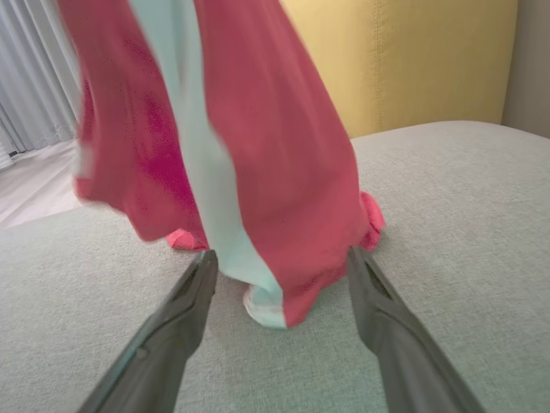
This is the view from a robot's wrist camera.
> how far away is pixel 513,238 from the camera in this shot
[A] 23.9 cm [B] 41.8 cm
[A] 23.9 cm
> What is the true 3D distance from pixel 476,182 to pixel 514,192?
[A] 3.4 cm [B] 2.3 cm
[A] 3.4 cm
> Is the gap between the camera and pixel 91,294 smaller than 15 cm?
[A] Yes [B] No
[B] No
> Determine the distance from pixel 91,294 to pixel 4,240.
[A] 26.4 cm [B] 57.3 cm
[A] 26.4 cm
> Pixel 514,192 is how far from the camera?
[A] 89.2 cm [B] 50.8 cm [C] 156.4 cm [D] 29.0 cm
[D] 29.0 cm
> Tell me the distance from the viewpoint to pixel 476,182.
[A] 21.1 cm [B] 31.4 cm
[B] 31.4 cm
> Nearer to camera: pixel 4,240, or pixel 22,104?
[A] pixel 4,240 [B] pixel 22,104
[A] pixel 4,240
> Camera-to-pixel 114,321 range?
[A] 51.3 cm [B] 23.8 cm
[B] 23.8 cm
